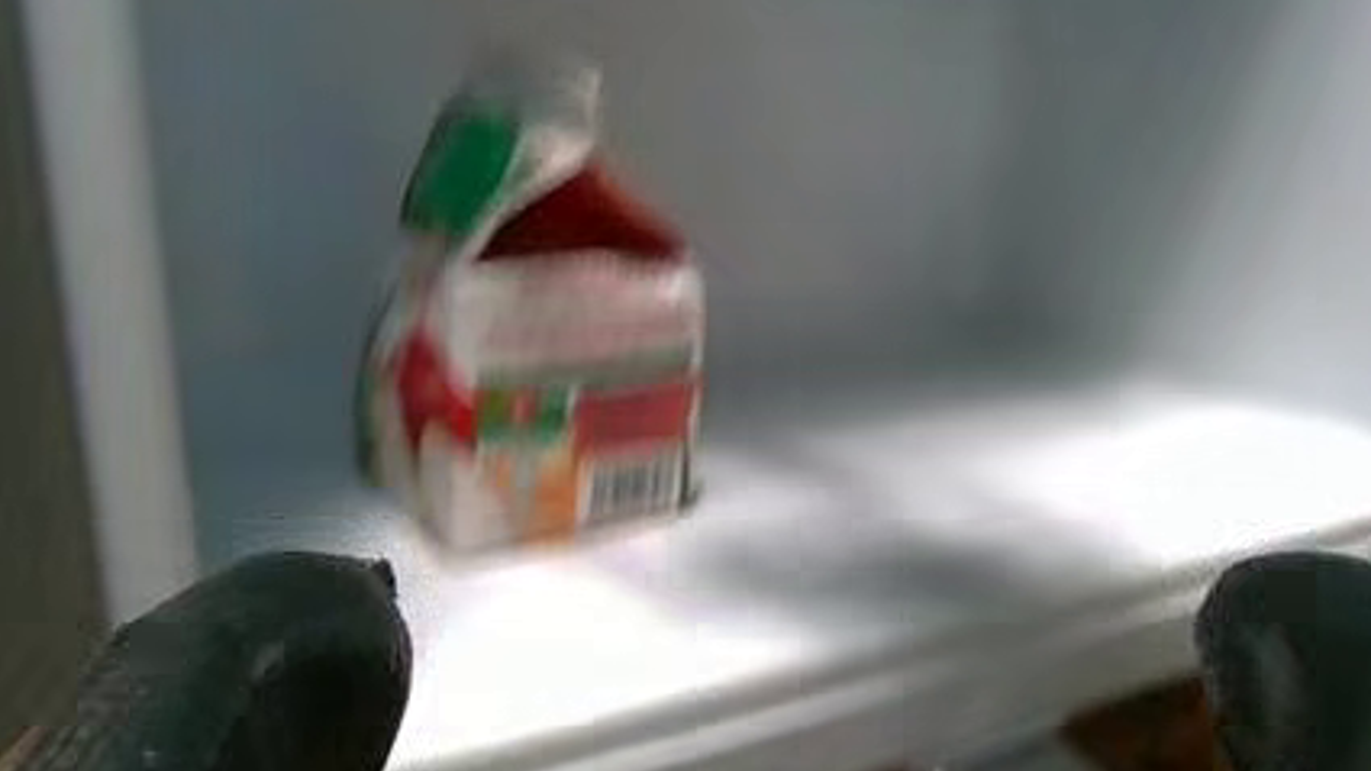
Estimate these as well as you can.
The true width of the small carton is 3 inches.
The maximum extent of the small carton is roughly 5 inches.
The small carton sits 13 inches from the camera.
